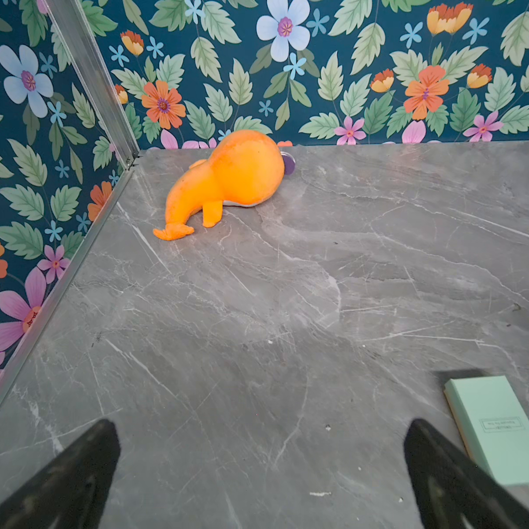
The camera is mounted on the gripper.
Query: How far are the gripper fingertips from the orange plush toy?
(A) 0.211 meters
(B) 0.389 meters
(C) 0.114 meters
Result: B
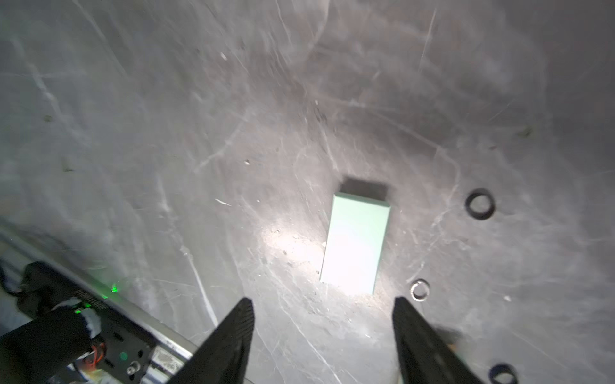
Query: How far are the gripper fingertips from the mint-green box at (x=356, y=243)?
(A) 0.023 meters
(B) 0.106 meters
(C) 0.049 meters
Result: B
